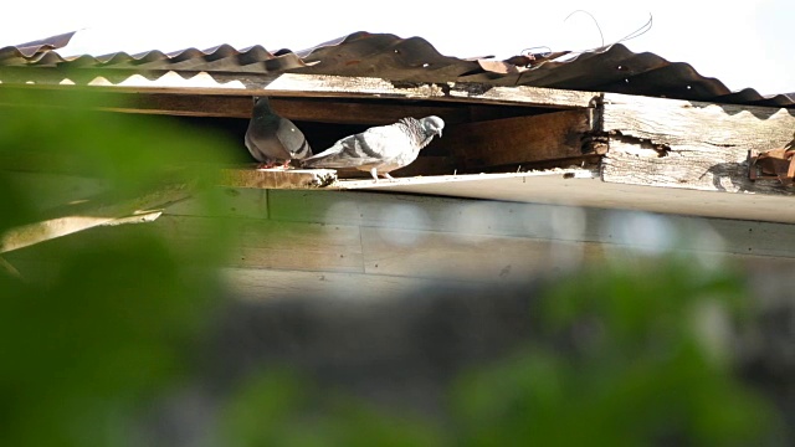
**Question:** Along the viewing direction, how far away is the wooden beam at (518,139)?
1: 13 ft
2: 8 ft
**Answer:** 1

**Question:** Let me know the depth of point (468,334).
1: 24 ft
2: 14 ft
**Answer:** 2

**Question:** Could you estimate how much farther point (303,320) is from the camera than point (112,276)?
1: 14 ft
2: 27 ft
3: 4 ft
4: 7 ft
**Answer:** 4

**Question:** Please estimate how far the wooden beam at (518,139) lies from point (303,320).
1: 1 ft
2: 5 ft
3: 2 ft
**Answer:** 3

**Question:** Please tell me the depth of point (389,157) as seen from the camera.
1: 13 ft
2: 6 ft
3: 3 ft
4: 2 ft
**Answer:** 1

